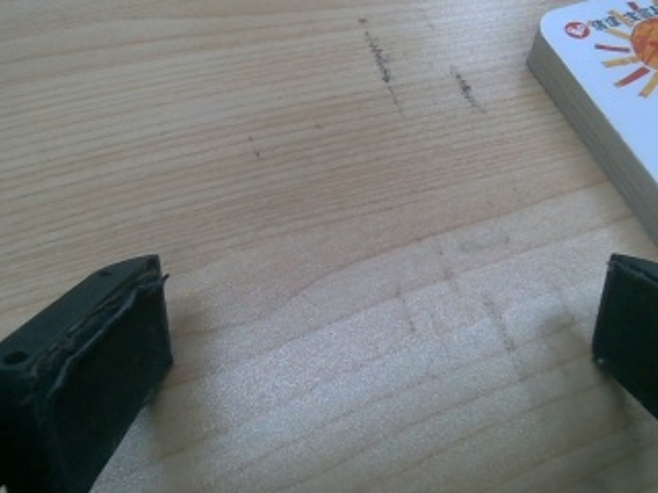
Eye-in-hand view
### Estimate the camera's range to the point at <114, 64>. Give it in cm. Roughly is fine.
about 14 cm

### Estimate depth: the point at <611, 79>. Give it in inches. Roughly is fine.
about 5 in

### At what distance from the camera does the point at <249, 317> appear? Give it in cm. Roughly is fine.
about 10 cm

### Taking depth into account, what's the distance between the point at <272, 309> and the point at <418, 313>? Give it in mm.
about 33 mm

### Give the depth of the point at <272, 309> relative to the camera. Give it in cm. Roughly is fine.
about 10 cm

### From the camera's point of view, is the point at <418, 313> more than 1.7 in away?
yes

